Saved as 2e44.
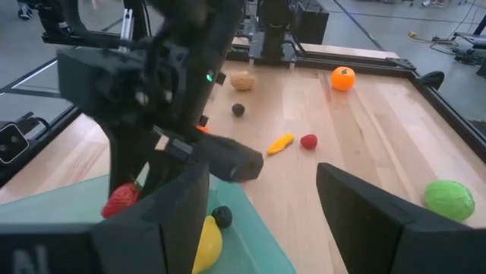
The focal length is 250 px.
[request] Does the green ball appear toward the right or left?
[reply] Right.
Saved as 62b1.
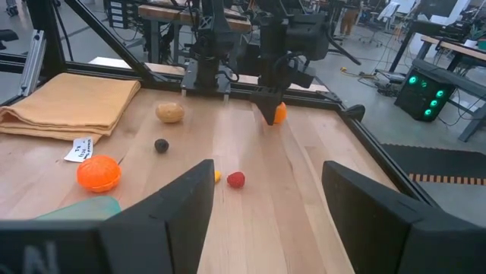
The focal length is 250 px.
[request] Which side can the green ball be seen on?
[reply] Left.
